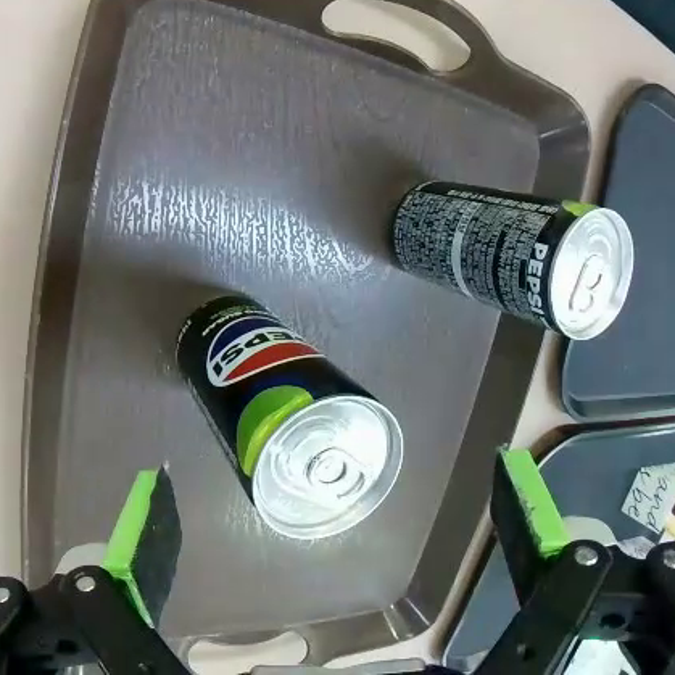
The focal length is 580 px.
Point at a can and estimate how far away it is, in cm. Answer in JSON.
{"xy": [543, 260], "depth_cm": 19.8}
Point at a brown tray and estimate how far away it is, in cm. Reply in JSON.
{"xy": [239, 152], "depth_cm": 25.1}
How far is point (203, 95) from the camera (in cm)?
23.6
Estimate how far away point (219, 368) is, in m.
0.208
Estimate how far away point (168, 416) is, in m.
0.274
